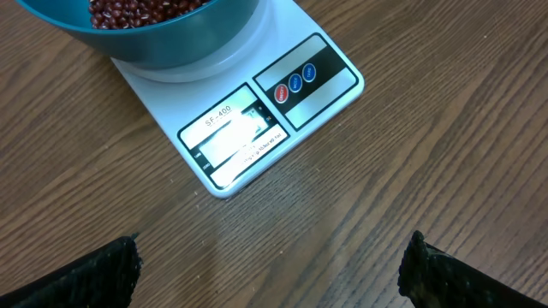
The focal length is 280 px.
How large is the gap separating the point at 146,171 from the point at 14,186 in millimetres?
109

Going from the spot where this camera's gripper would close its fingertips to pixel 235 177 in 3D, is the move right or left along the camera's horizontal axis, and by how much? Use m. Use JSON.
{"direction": "left", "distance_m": 0.029}

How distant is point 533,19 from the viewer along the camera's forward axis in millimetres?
250

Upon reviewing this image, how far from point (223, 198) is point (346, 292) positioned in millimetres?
113

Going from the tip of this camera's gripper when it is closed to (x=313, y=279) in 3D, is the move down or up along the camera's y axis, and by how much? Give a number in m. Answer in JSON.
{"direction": "down", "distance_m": 0.056}

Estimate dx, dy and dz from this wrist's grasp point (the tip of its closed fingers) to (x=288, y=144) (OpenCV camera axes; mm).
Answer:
(11, -42, 116)

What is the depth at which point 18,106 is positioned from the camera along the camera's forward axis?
242mm

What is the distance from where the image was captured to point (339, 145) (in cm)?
22.5

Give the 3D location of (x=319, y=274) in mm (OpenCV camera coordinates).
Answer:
(32, 87, 201)

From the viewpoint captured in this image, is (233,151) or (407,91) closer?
(233,151)

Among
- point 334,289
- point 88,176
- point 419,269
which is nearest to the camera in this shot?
point 419,269

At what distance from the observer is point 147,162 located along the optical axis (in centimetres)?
22.6

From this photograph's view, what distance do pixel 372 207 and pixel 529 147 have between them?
0.452 ft

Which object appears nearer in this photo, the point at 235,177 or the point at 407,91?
the point at 235,177

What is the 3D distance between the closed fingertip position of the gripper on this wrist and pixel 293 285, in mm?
122

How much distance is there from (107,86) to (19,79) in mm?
83

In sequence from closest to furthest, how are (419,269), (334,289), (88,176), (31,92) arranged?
(419,269), (334,289), (88,176), (31,92)

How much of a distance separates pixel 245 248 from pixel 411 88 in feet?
0.623

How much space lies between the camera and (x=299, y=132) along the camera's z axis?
214mm

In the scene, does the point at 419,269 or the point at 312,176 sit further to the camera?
the point at 312,176

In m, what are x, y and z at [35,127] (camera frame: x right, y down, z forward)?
(-0.206, -0.023, 0.236)

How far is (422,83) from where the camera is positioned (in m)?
0.237

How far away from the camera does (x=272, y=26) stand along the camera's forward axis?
0.745ft

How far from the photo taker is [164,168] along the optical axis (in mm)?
224

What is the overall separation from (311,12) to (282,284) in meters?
0.236

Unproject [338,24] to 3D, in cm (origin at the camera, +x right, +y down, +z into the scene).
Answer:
(5.8, -12.0, 25.4)

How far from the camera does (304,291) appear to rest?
0.199 metres
